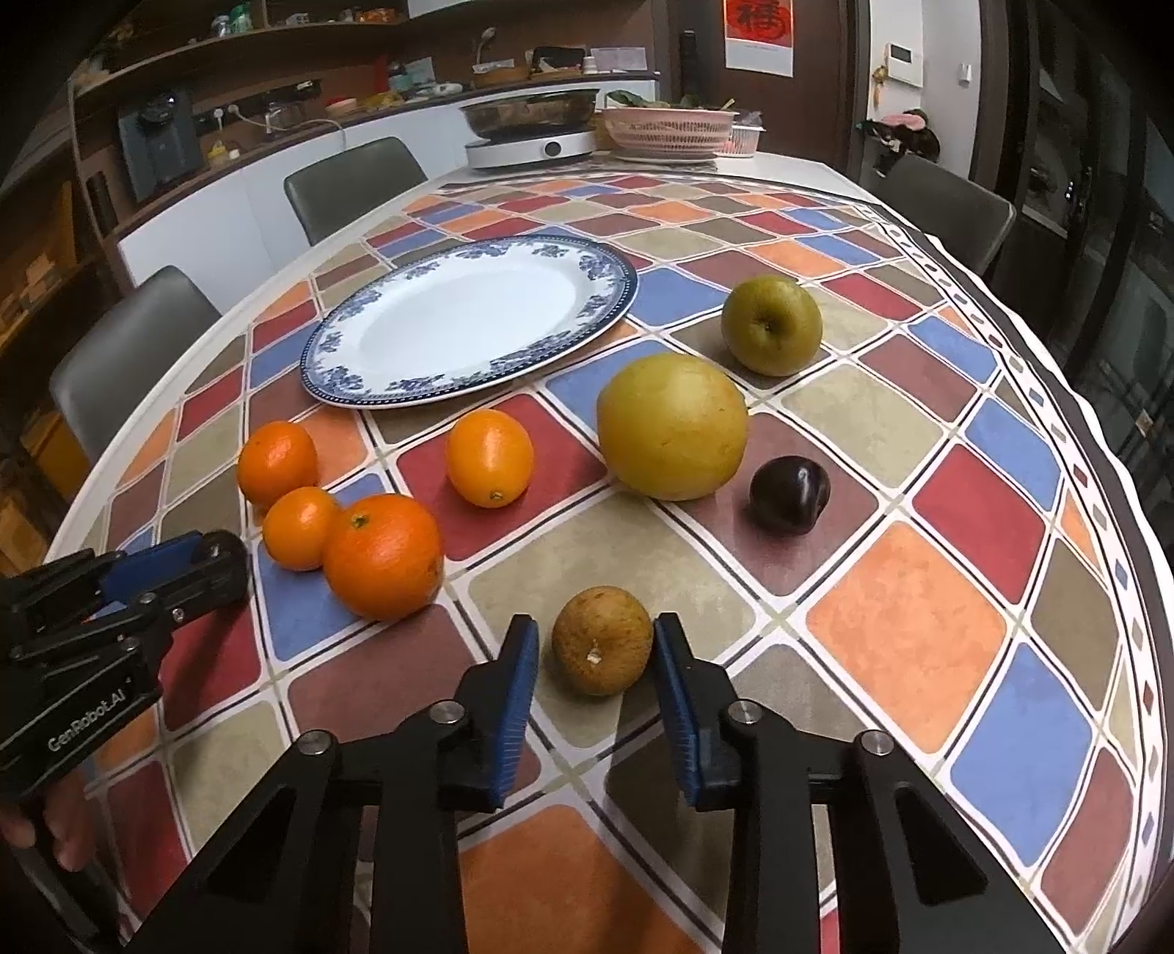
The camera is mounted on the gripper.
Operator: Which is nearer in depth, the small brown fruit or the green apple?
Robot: the small brown fruit
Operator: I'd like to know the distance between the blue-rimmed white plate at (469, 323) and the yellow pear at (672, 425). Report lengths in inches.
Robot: 7.0 in
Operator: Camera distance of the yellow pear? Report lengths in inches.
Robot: 5.1 in
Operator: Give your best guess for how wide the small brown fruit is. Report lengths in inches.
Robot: 1.0 in
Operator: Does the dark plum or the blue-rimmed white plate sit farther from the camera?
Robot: the blue-rimmed white plate
